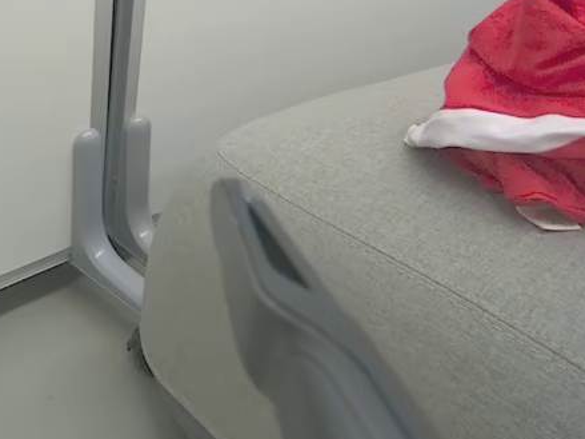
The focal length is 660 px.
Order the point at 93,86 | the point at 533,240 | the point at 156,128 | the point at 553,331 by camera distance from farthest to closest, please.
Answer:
the point at 156,128
the point at 93,86
the point at 533,240
the point at 553,331

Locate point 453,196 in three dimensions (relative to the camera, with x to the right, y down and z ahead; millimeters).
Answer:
(103, -17, 479)

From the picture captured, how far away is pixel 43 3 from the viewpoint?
0.622 m

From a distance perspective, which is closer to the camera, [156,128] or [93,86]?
[93,86]

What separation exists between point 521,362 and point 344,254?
0.117m

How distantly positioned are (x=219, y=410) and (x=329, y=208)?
0.655ft

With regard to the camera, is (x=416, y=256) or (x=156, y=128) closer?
(x=416, y=256)

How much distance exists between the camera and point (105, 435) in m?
0.691

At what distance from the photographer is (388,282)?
44.2cm

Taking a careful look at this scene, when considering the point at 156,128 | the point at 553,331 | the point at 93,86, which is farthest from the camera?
the point at 156,128

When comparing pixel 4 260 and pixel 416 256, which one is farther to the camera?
pixel 4 260

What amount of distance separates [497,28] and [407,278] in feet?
0.608

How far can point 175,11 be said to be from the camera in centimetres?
77.7

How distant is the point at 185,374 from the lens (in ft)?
1.893

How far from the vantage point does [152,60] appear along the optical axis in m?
0.787

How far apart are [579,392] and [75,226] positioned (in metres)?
0.593

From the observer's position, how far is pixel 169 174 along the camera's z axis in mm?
910

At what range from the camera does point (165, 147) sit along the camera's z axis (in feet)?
2.896

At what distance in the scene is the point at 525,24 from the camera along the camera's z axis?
454mm

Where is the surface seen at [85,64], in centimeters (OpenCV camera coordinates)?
(-22.8, -17.5, 70.3)

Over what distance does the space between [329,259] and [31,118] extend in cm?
39.4

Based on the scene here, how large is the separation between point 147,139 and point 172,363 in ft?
1.138

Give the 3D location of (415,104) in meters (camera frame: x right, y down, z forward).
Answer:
(0.106, -0.103, 0.622)
